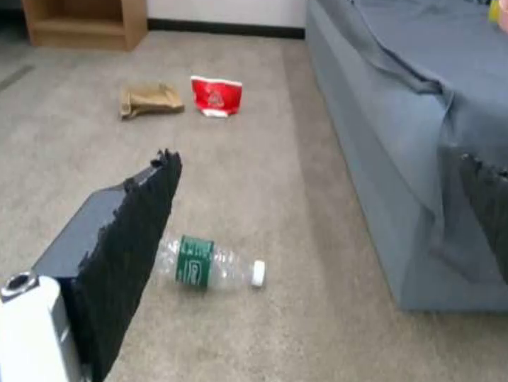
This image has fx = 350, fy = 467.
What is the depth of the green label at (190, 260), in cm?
56.9
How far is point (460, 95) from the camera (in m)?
0.423
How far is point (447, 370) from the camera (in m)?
0.525
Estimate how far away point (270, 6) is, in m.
1.812
